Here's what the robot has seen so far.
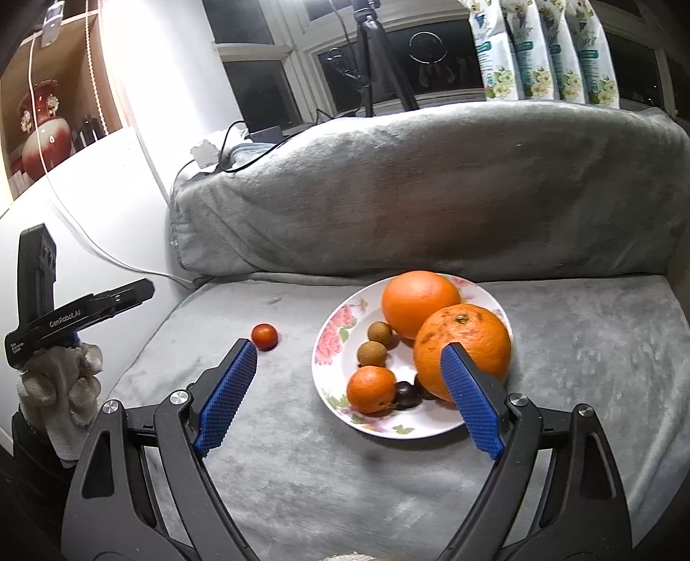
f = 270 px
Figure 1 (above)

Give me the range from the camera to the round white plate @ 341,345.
Estimated at 25.3 centimetres.
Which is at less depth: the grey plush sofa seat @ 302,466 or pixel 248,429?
Closer: the grey plush sofa seat @ 302,466
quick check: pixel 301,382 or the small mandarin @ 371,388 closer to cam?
Looks like the small mandarin @ 371,388.
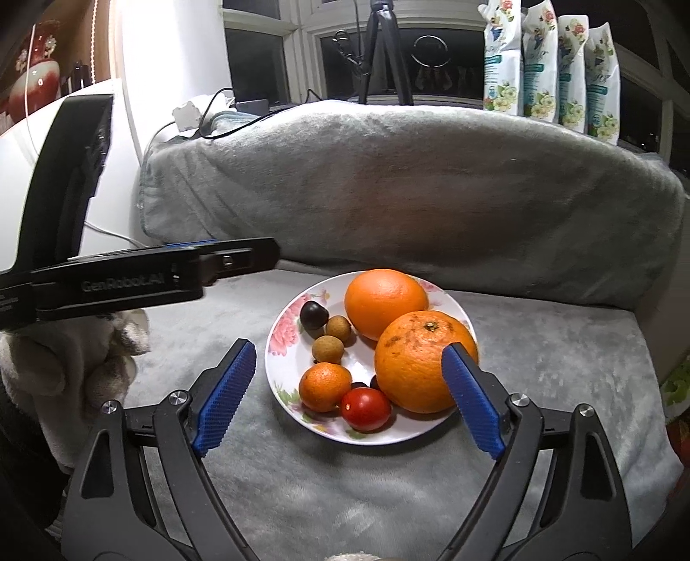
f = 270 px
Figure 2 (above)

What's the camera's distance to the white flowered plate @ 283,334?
23.2 centimetres or so.
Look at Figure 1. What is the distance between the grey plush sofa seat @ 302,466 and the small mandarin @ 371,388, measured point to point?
I'd say 9.5 centimetres.
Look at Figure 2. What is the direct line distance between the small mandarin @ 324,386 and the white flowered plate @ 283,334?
8.4 centimetres or so.
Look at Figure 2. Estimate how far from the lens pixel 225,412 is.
It's about 7.7 centimetres away.
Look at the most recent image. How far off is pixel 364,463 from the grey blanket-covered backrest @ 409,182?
Best guess: 23.8 centimetres.
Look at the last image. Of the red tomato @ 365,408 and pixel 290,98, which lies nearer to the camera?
The red tomato @ 365,408 is nearer.
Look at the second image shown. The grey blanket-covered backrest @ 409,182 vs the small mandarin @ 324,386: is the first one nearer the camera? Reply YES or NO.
NO
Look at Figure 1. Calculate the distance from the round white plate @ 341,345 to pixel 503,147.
It comes to 24.5 centimetres.
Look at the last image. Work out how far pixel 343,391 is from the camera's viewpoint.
Close to 16.5 centimetres.
